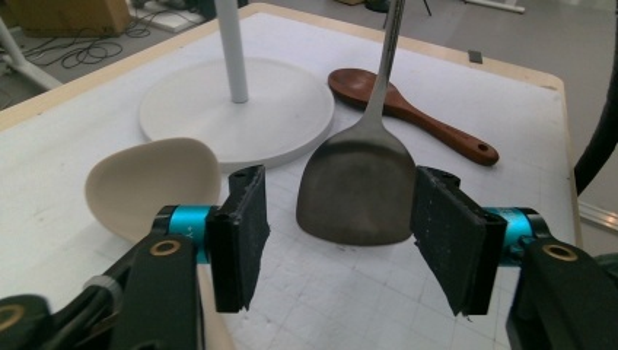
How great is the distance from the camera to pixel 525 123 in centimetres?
36.7

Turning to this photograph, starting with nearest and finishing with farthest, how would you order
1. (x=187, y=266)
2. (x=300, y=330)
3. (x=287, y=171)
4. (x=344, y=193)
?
(x=187, y=266) < (x=300, y=330) < (x=344, y=193) < (x=287, y=171)

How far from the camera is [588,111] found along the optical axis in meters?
1.461

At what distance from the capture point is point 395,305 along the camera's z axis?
0.681ft

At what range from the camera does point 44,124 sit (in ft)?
1.041

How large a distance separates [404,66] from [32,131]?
17.65 inches

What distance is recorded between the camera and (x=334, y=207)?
233mm

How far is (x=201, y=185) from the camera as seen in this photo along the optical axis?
23.8 centimetres

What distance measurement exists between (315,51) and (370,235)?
0.332m

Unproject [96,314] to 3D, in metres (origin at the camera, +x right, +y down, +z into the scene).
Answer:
(-0.042, 0.027, 0.062)

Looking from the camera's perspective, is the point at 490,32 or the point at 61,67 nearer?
the point at 61,67

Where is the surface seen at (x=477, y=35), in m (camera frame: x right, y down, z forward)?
(1.090, -0.902, 2.037)

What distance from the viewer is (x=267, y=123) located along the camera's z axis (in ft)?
1.056

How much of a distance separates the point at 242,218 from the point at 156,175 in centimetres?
17.5

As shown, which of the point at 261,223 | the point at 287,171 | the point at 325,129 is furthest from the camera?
the point at 325,129

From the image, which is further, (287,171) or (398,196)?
(287,171)

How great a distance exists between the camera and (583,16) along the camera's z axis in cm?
240.9

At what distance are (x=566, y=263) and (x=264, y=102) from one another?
1.042ft

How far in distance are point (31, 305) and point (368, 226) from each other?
0.198 m

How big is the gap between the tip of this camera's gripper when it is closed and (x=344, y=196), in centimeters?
12.0

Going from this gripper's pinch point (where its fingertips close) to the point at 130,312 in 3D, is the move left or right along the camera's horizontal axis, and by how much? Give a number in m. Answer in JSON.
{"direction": "left", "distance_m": 0.038}

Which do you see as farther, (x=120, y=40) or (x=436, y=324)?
(x=120, y=40)

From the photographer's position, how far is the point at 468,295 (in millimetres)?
75

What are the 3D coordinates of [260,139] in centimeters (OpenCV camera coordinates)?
(-4.7, -3.4, 30.2)

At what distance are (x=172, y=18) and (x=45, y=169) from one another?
2.108 m

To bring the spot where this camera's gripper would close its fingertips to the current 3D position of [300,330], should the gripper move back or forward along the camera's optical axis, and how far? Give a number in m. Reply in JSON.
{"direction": "forward", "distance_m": 0.080}

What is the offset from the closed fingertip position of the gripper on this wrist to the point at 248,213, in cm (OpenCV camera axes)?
(-2.5, 0.3, -3.1)
